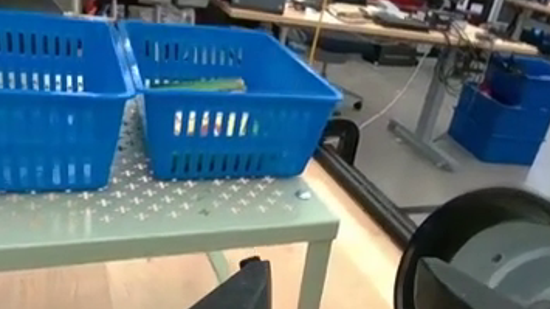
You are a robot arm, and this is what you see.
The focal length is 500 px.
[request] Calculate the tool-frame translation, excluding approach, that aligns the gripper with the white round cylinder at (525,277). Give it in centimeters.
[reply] It's 15.3 cm to the right and 12.3 cm down.
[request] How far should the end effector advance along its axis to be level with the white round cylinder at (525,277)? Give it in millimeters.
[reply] Roughly 213 mm.
